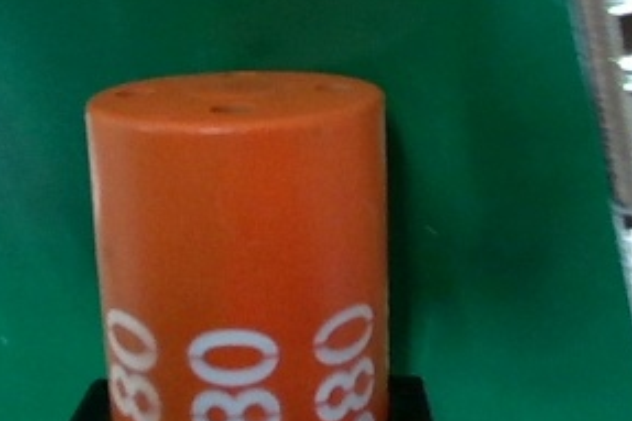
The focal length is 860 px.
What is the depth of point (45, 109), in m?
0.166
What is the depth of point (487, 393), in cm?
16.7
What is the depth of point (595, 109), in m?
0.143
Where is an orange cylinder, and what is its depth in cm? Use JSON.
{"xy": [234, 181], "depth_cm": 11.4}
